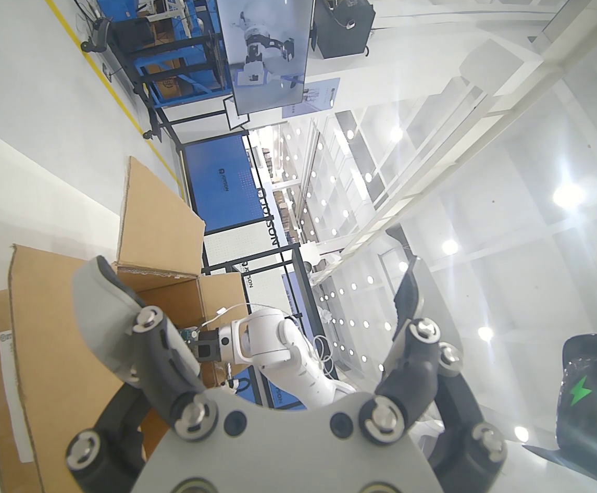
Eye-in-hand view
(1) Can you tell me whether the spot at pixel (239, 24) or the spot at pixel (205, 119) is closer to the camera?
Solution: spot at pixel (239, 24)
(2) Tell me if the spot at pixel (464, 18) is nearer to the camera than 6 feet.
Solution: No.
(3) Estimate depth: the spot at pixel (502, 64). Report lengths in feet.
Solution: 11.0
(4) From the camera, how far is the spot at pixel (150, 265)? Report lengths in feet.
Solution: 0.9
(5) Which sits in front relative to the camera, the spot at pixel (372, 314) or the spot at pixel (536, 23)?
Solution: spot at pixel (536, 23)
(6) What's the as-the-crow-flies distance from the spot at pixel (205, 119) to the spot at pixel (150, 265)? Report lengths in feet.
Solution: 11.8
